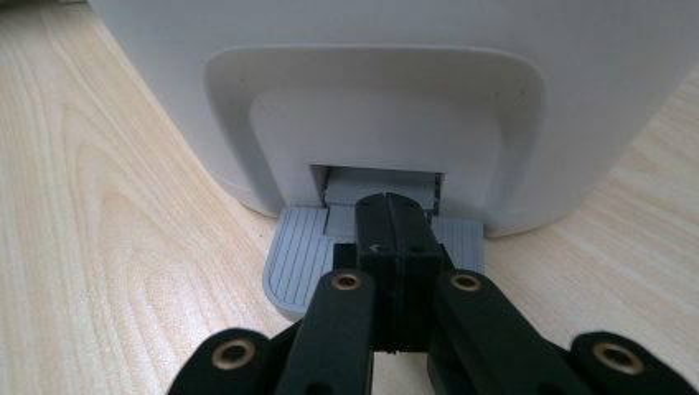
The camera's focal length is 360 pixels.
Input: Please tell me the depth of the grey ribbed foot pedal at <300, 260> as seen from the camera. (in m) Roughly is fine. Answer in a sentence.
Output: The camera is separated from the grey ribbed foot pedal at <300, 260> by 0.09 m.
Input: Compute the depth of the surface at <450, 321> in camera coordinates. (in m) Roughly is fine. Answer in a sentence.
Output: The z-distance from the camera to the surface at <450, 321> is 0.06 m.
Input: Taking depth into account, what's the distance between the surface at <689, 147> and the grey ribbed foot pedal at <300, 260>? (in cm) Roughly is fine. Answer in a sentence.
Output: Going straight from the surface at <689, 147> to the grey ribbed foot pedal at <300, 260> covers 16 cm.
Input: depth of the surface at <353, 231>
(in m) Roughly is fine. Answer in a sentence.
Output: The range from the camera to the surface at <353, 231> is 0.10 m.
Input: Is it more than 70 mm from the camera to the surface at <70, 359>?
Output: yes
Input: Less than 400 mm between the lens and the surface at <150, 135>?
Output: yes
